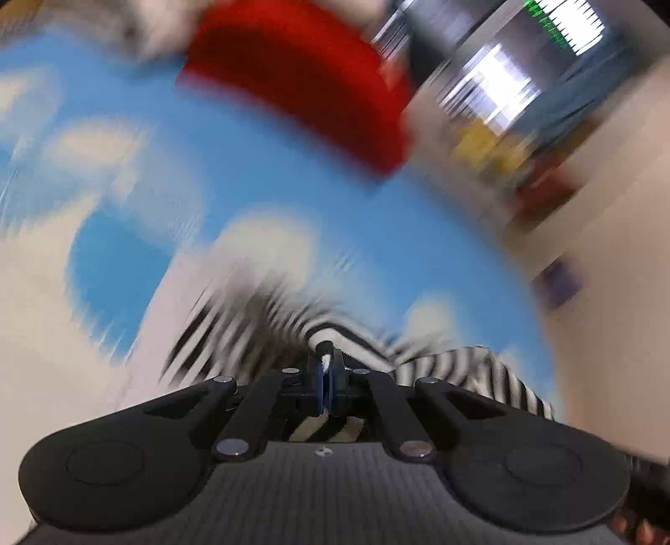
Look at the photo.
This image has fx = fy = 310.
The 3D distance between the spot at (x=464, y=343) and the spot at (x=132, y=58) comes to 90.8 cm.
The spot at (x=471, y=429) appears at a camera distance of 6.2 cm.
The straight-line distance between the spot at (x=471, y=429) and the spot at (x=400, y=483) is 2.4 cm.
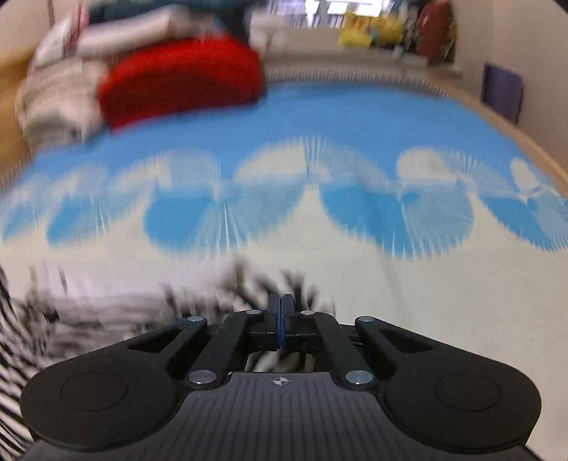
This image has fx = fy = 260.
The 3D distance between the spot at (x=200, y=165) and the spot at (x=136, y=165) comes to 19.5 cm.
The spot at (x=261, y=88) appears at a camera distance of 77.9 cm.
The straight-line distance between the spot at (x=188, y=116) and the spot at (x=127, y=159) is 29.1 cm.
